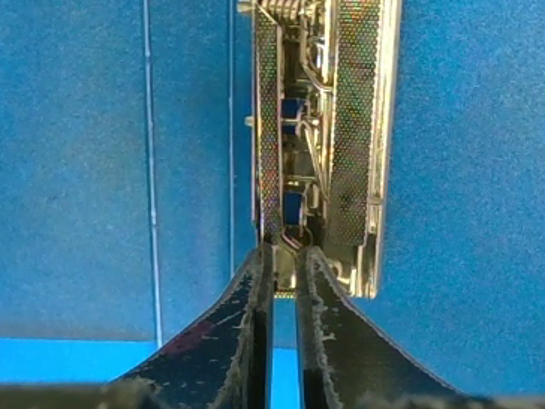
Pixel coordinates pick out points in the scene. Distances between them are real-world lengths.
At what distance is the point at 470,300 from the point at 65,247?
100 mm

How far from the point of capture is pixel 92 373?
0.17 meters

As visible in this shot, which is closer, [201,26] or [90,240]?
[201,26]

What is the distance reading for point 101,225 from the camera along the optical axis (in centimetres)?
15.9

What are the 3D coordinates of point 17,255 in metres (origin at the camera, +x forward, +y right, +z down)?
(0.165, -0.063, 0.012)

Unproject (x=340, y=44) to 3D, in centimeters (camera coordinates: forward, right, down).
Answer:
(13.1, 1.4, -3.3)

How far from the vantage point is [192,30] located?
140mm

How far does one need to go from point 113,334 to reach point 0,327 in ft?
0.10

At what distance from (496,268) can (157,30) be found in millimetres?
95

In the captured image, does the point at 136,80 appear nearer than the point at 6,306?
Yes

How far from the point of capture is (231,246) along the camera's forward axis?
0.516ft

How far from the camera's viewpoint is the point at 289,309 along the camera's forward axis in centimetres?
16.0

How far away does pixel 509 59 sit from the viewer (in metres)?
0.14

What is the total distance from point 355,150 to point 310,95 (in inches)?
0.62

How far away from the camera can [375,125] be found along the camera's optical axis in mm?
139

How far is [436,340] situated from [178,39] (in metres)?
0.10

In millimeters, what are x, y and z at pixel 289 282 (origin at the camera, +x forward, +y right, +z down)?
(153, 4, 18)

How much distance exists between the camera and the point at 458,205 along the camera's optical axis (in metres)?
0.15

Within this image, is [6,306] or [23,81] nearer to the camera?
[23,81]

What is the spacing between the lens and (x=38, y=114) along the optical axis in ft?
0.50

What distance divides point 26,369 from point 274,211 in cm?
8.3
